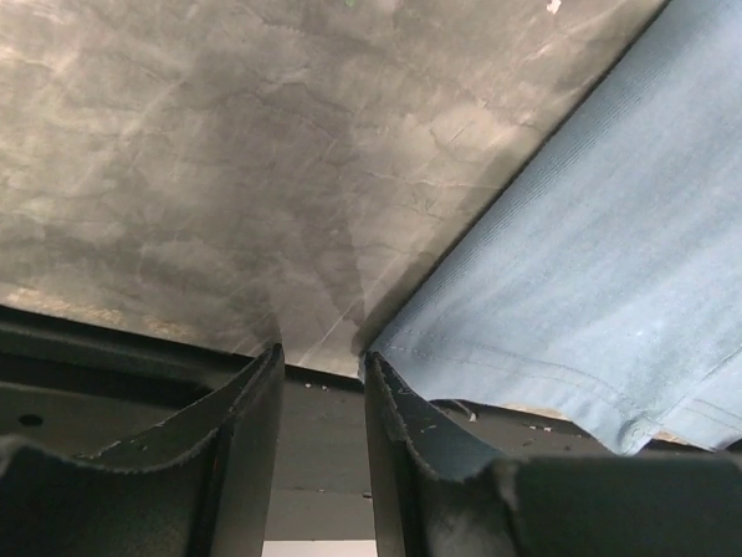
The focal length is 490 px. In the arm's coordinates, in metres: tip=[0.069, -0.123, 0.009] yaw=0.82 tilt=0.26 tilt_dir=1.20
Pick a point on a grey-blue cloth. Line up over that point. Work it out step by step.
Grey-blue cloth: at (588, 301)
Where the gripper would land: (319, 344)
Gap right in the picture ~ 0.091 m
Gap up in the picture ~ 0.004 m
Picture right, in the arm's axes = (cos(yaw), sin(yaw)) = (cos(0.82), sin(0.82)) = (0.682, 0.731)
Picture up, in the arm's axes = (-sin(yaw), cos(yaw)) = (-0.731, 0.682)
Move = gap right * picture right + gap up * picture up = 0.091 * (0.682, 0.731) + 0.004 * (-0.731, 0.682) = (0.059, 0.069) m
New position = tip + move = (0.069, -0.123) + (0.059, 0.069) = (0.128, -0.054) m
Length of the move = sqrt(0.059**2 + 0.069**2) = 0.091 m
Lined up before moving (within 0.02 m)? 0.091 >= 0.02, so no
